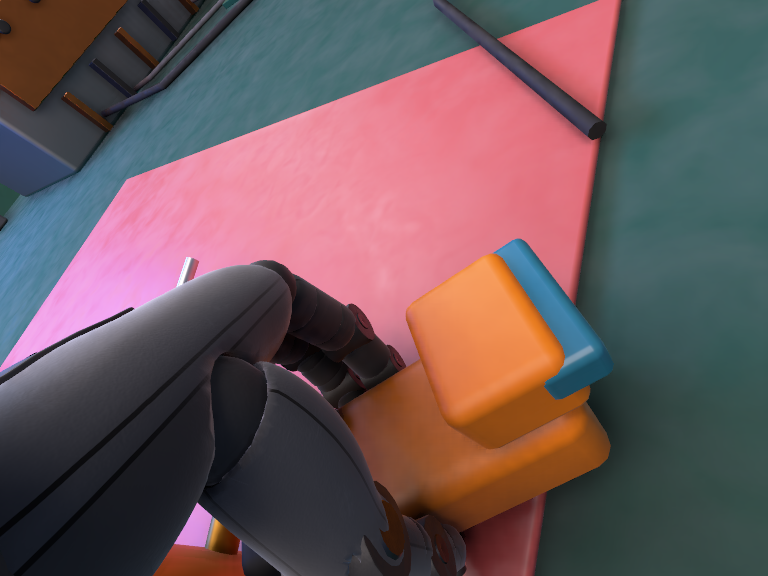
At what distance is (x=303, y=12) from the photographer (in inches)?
25.41

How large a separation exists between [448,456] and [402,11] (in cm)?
45.8

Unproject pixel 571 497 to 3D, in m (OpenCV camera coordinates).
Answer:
(0.066, 0.074, 0.156)

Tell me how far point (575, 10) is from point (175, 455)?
0.334 m

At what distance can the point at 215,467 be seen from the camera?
0.079 metres

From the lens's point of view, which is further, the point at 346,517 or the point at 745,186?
the point at 745,186

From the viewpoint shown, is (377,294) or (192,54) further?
(192,54)

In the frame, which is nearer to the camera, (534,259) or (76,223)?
(534,259)

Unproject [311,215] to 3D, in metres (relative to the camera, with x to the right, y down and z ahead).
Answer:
(-0.056, -0.056, 0.337)

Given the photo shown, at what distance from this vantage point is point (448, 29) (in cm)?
37.5

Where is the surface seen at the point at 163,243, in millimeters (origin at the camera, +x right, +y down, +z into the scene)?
(-241, -49, 481)

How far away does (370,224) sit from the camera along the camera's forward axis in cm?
29.0

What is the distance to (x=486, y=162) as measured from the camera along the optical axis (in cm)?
25.7

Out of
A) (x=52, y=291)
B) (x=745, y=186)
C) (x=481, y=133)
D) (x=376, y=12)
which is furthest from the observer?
(x=52, y=291)

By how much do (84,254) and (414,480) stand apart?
673mm

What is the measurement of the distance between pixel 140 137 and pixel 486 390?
0.937 meters

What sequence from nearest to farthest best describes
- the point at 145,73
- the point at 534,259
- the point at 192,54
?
the point at 534,259, the point at 192,54, the point at 145,73

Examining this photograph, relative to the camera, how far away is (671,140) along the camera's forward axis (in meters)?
0.204

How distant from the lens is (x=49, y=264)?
74.4cm

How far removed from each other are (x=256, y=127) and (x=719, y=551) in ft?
1.743

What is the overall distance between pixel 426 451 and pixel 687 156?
0.568 ft

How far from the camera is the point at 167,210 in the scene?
52.8 centimetres

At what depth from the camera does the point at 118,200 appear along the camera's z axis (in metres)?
0.677
